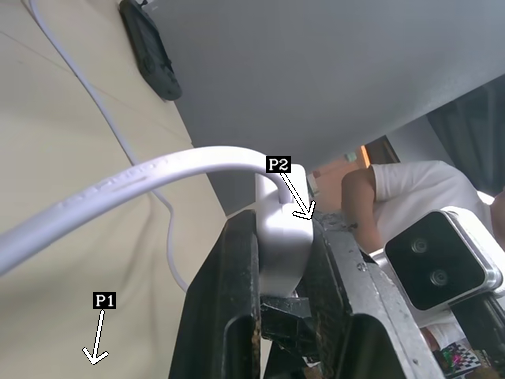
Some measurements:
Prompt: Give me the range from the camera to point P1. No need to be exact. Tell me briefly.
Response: Close to 18 cm.

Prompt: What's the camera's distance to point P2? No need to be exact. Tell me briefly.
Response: It's about 8 cm away.

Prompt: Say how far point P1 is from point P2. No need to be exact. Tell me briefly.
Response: It's about 17 cm.

